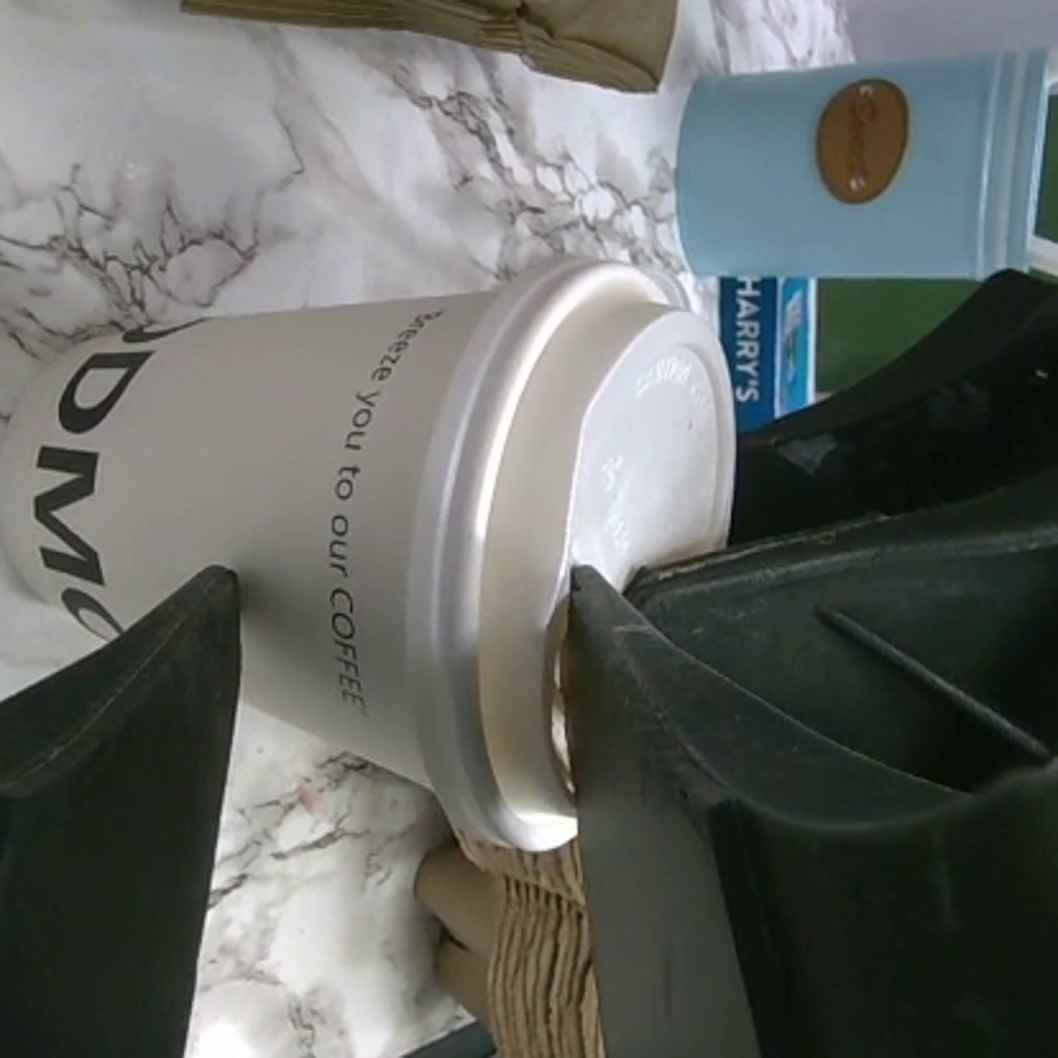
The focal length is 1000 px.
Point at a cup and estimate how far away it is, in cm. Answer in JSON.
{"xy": [875, 169], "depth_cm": 45.0}
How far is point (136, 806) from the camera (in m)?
0.090
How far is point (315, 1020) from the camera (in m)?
0.297
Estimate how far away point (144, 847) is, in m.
0.092
